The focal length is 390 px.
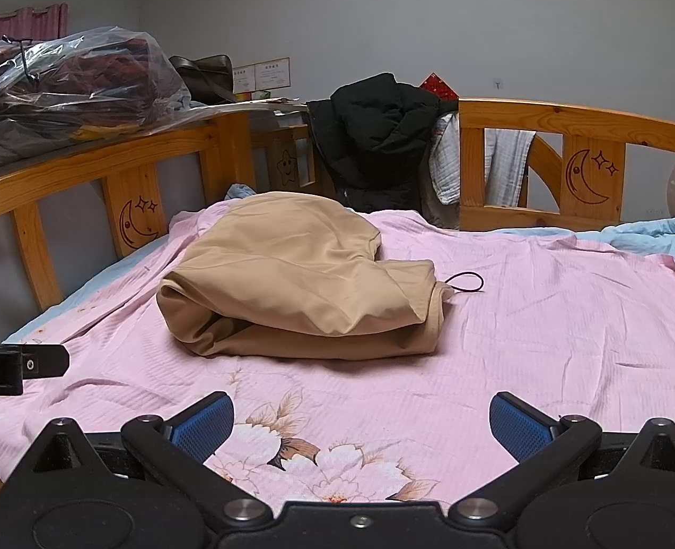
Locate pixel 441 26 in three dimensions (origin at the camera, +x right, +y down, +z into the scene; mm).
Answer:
(580, -1473, 1951)

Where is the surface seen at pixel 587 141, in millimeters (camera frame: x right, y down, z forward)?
(424, -238, 558)

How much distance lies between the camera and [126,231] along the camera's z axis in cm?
66.2

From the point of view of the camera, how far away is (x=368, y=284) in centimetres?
35.6

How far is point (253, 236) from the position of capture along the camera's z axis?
1.576 feet

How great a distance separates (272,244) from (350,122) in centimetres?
63.4

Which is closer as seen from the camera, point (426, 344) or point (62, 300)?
point (426, 344)

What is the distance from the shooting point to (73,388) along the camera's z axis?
0.980ft

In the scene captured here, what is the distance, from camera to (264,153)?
39.33 inches

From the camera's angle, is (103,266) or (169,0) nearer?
(103,266)

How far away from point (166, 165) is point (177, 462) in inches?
30.93

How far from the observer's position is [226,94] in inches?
32.16

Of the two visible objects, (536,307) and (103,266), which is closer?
(536,307)

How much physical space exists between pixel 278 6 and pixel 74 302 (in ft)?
8.649

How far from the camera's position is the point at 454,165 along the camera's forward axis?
1.027 m

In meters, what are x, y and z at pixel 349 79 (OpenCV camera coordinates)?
(0.057, -1.249, 2.321)

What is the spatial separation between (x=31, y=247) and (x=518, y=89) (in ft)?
7.499

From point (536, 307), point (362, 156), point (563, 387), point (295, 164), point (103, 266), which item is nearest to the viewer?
point (563, 387)

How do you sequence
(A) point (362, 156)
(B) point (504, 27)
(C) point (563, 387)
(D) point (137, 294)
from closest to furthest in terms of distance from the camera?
1. (C) point (563, 387)
2. (D) point (137, 294)
3. (A) point (362, 156)
4. (B) point (504, 27)

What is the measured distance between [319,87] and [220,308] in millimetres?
2429

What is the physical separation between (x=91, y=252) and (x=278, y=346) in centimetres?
46.8

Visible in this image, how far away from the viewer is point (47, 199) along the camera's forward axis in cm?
50.8

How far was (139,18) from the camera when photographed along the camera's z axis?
9.193ft
